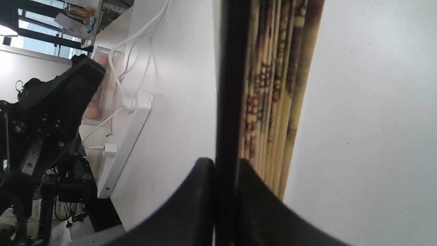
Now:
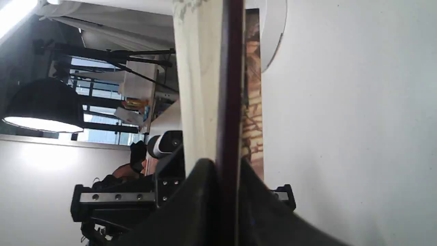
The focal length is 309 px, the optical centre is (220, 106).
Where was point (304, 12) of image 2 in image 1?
out of view
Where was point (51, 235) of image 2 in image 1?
out of view
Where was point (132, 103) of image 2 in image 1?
[76, 11]
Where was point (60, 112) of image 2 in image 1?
out of view
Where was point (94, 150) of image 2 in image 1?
[30, 59]
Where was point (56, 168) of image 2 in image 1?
out of view
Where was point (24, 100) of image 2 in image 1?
out of view
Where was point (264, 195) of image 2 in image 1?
on the gripper
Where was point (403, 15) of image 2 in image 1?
out of view
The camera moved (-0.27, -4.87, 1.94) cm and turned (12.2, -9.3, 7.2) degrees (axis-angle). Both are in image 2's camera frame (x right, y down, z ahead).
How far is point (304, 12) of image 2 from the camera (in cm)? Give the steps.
Same point in image 1: out of view, so can't triangulate
Estimated depth ~ 39.7 cm
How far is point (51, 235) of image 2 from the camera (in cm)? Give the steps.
Same point in image 1: out of view, so can't triangulate
Estimated depth ~ 312.3 cm
